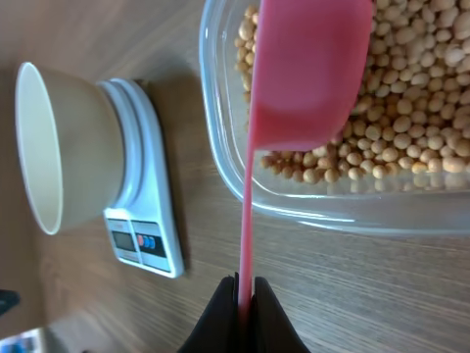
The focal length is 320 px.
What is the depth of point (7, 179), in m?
0.935
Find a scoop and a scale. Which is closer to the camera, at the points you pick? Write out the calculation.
Scoop: at (312, 30), depth ≈ 10.1 cm
Scale: at (138, 216), depth ≈ 34.8 cm
Compare the depths: 10.1 < 34.8
Closer to the camera: scoop
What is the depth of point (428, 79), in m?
0.126
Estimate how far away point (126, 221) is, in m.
0.373
